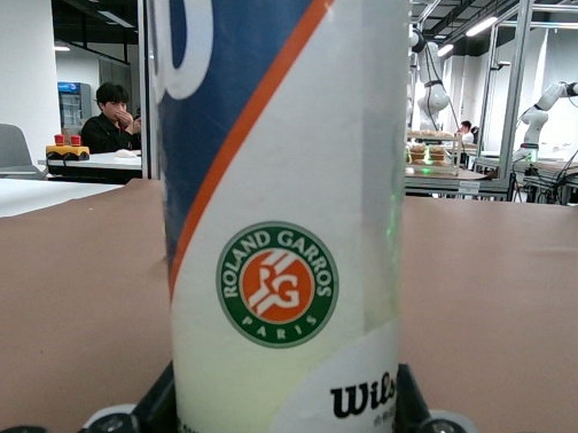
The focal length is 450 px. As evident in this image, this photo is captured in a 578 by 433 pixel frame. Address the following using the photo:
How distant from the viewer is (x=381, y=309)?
0.112 meters

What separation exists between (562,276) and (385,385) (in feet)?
1.669

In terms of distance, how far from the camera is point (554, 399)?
10.60 inches

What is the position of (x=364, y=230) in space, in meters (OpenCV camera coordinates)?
(0.018, 0.004, 0.106)

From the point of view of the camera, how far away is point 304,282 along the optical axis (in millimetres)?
104

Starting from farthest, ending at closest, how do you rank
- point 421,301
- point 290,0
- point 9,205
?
1. point 9,205
2. point 421,301
3. point 290,0

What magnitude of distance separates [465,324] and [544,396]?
11.0 centimetres

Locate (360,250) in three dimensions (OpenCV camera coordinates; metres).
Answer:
(0.017, 0.008, 0.107)

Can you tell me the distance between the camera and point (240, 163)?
10.2 centimetres

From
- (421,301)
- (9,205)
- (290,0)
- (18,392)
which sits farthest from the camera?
(9,205)

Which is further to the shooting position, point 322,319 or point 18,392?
point 18,392

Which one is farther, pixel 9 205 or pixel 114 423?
pixel 9 205

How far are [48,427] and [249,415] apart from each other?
185 millimetres

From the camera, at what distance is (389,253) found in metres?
0.113

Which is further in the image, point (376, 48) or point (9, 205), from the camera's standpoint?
point (9, 205)

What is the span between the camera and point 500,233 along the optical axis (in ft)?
2.461

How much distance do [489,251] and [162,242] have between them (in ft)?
1.520

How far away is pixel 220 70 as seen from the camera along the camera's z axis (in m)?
0.100

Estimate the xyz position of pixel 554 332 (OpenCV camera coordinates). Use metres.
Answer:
(0.229, 0.100, 0.364)

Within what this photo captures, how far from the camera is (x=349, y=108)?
0.332 feet

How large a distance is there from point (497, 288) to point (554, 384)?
196 mm

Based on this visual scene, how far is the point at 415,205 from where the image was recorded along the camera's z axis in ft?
3.274

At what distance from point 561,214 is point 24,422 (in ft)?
3.442
